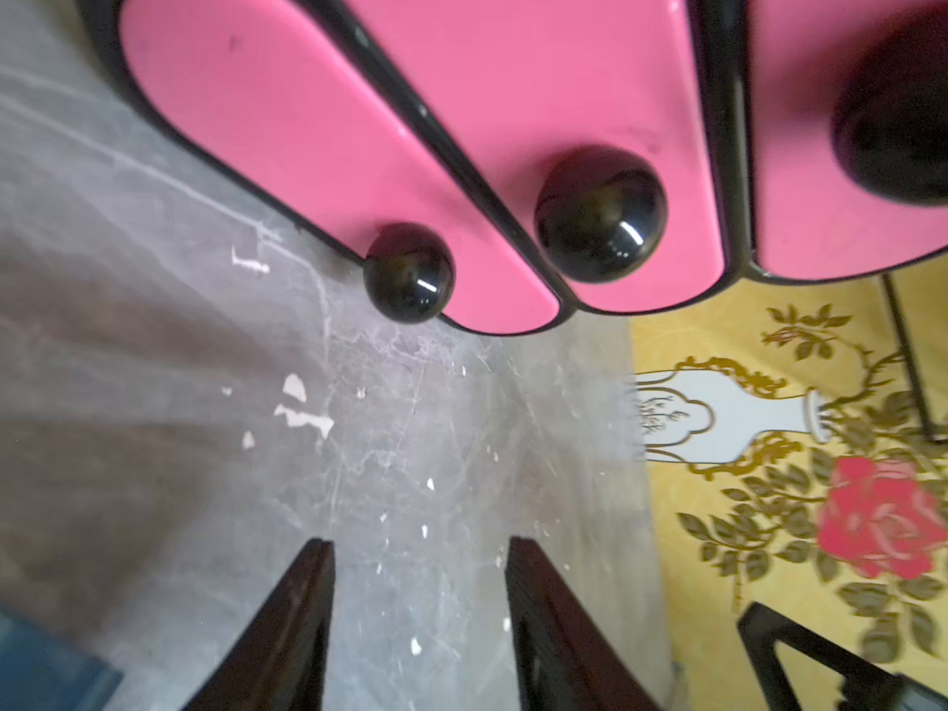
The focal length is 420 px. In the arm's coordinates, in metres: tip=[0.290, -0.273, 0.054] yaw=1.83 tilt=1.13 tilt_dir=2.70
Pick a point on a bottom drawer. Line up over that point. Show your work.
Bottom drawer: pixel (306, 143)
Where the gripper would land: (280, 539)
Offset right in the image ≈ -0.029 m, after correcting for the viewing angle (in raw pixels, the point is right of the landing spot)
Offset up in the image ≈ 0.094 m
Image right, in the arm's axes = (cos(yaw), sin(yaw)) = (cos(1.83), sin(1.83)) = (-0.256, 0.967)
Image up, in the arm's axes = (-sin(yaw), cos(yaw)) = (-0.967, -0.256)
Move = offset right · image right + offset up · image up = -0.029 · (-0.256, 0.967) + 0.094 · (-0.967, -0.256) = (-0.083, -0.052) m
Goal = tip + move = (0.290, -0.273) + (-0.083, -0.052) = (0.207, -0.325) m
Length of the move = √((-0.083)² + (-0.052)²) = 0.098 m
Lined up already (within 0.02 m)? 0.098 ≥ 0.02, so no
